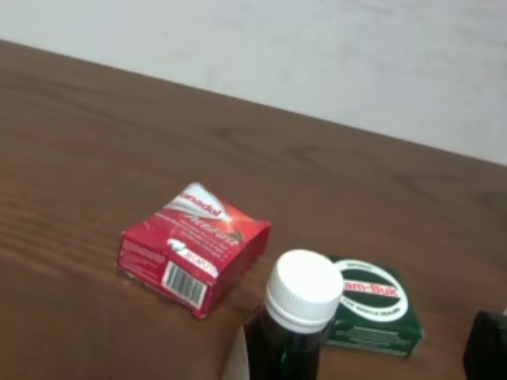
1. With a close-up lens at one fixed working distance, which of the white cap located at [307, 279] or the red box located at [189, 248] would take more scanning to image completely?
the red box
2. If the image were flipped vertically, which would be further left, the bottle located at [272, 363] or the green packet located at [375, 326]?
the bottle
3. If a divider is placed between the green packet located at [375, 326] and the bottle located at [272, 363], on which side of it in the image does the bottle located at [272, 363] end up, left or right?
left
